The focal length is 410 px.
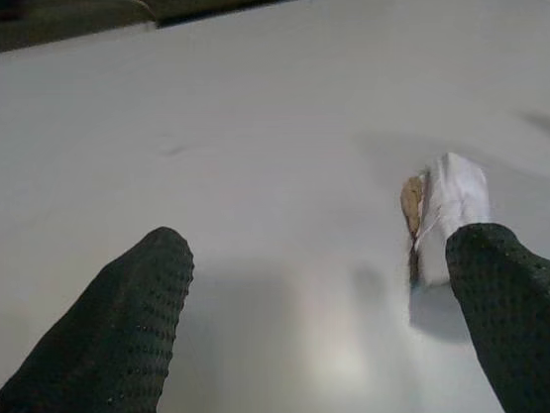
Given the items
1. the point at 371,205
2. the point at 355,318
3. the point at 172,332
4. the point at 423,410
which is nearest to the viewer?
the point at 172,332

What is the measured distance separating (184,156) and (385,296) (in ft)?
0.486

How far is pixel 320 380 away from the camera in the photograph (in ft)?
0.484

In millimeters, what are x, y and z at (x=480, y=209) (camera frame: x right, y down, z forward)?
(102, 1, 198)

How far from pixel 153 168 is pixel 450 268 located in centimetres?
19.0

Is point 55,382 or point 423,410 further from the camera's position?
point 423,410

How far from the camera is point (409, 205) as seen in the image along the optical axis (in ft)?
0.723

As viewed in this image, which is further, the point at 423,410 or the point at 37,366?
the point at 423,410

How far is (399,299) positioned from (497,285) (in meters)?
0.101

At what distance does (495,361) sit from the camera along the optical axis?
0.076m

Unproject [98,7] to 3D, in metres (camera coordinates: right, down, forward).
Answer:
(-0.346, -0.390, 0.803)

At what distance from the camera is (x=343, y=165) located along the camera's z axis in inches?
9.83

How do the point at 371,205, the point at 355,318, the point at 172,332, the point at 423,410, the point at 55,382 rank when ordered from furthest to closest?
the point at 371,205 > the point at 355,318 > the point at 423,410 > the point at 172,332 > the point at 55,382

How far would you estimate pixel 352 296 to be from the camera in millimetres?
177

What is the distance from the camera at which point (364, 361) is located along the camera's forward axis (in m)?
0.154

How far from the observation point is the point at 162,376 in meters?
0.075

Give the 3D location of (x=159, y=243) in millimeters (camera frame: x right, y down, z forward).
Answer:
(-25, 8, 88)

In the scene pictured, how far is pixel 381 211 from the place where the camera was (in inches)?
8.64

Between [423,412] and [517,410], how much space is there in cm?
7.8

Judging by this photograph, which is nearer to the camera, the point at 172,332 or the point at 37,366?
the point at 37,366

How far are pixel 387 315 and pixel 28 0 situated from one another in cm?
95.1

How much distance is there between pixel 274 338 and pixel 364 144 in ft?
0.511

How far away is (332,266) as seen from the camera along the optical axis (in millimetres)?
189
